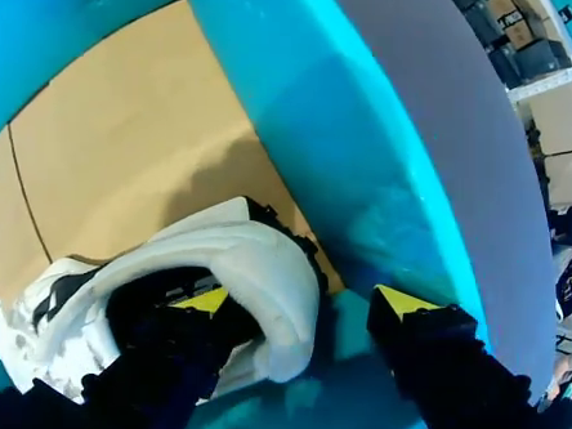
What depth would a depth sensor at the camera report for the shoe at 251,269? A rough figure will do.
approx. 9 cm
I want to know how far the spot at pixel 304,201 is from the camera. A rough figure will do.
approx. 17 cm
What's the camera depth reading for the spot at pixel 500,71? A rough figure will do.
approx. 87 cm
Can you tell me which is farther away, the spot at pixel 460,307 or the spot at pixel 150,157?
the spot at pixel 150,157
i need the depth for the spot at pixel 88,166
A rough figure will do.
approx. 17 cm
